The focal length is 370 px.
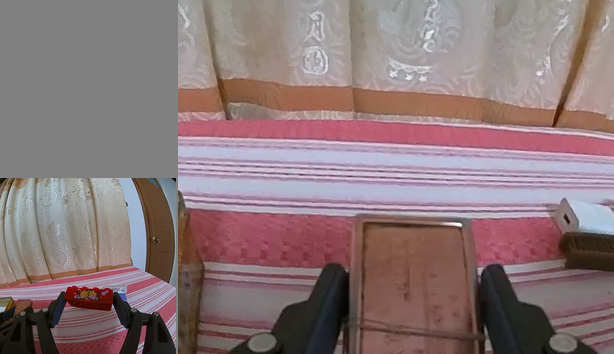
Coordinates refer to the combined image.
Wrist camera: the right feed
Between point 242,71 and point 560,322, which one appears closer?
point 560,322

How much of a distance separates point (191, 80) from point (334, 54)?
6.37 inches

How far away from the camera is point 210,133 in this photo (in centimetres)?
35.0

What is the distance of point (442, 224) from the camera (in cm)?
12.6

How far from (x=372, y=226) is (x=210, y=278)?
0.132m

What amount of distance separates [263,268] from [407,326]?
0.450 feet

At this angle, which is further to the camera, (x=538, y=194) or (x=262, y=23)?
(x=262, y=23)

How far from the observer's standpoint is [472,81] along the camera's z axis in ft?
1.355

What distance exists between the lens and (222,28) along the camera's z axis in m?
0.345

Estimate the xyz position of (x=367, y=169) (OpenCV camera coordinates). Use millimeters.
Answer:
(-25, -7, 322)

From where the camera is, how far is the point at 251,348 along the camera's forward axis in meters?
0.074

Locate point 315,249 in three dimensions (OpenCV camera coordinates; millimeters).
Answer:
(-52, 46, 231)

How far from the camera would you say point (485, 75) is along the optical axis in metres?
0.415

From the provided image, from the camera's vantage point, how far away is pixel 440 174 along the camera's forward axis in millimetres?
325

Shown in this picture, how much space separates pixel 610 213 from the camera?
25.9 centimetres

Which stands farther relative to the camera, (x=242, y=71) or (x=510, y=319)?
(x=242, y=71)

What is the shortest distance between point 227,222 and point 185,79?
0.204 meters
